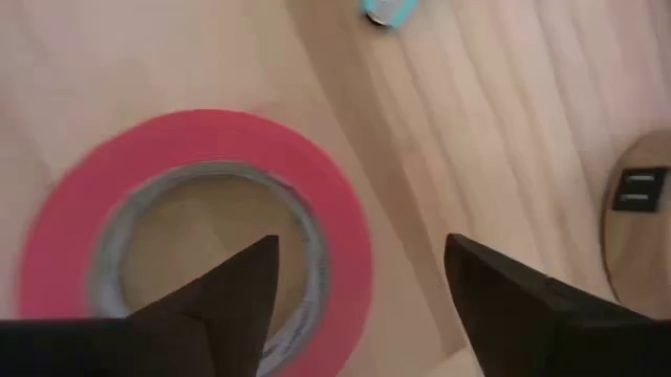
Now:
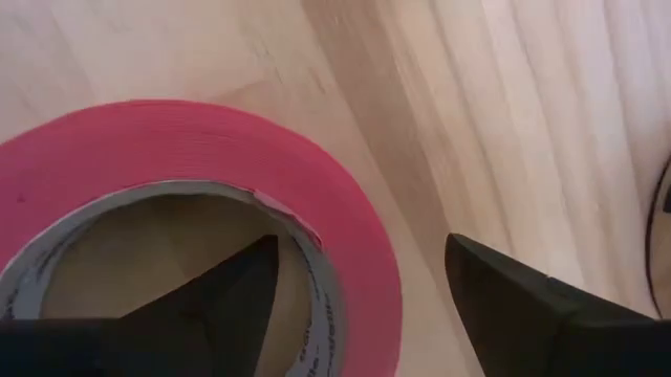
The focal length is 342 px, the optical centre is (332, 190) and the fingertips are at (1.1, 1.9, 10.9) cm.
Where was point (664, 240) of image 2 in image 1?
[614, 234]
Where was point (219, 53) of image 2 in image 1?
[246, 81]
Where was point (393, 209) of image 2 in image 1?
[373, 198]
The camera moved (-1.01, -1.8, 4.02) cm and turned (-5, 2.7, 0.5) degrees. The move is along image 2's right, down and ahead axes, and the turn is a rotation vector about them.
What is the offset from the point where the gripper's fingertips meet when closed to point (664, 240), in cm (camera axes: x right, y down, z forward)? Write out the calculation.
Match in image 1: (614, 234)
Lens distortion: small
Without the rotation = (614, 234) rotated by (5, -2.7, -0.5) degrees = (586, 201)
Shift in x = 586 − 664 = -78 px
Pixels from centre = 586 − 332 = 254 px
Depth = (focal length × move right − pixels from centre × move ahead) / shift = (342 × (-1.01) − 254 × 4.02) / (-78) = (-345.42 − 1021.08) / (-78) = -1366.5 / (-78) = 17.5 cm
Right of the camera ≈ 17.2 cm
Down from the camera ≈ 2.6 cm
From the fingertips = (right, down, depth) − fingertips = (17.2, 2.6, 17.5) − (1.1, 1.9, 10.9) = (16.1, 0.7, 6.6) cm
Would closing now pinch that exact spot? no
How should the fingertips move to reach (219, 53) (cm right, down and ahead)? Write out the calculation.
Match in image 1: (246, 81)
Lens distortion: small
Without the rotation = (246, 81) rotated by (5, -2.7, -0.5) degrees = (224, 46)
Shift in y = 46 − 53 = -7 px, too small to triangulate
Depth by eye ≈ 10.3 cm
Right of the camera = (x − centre x) × depth / focal length = (219 − 332) × 10.3 / 342 = -3.4 cm
Down from the camera = (y − centre y) × depth / focal length = (53 − 190) × 10.3 / 342 = -4.1 cm
From the fingertips = (right, down, depth) − fingertips = (-3.4, -4.1, 10.3) − (1.1, 1.9, 10.9) = (-4.5, -6.0, -0.6) cm
Would closing now pinch that exact spot? no
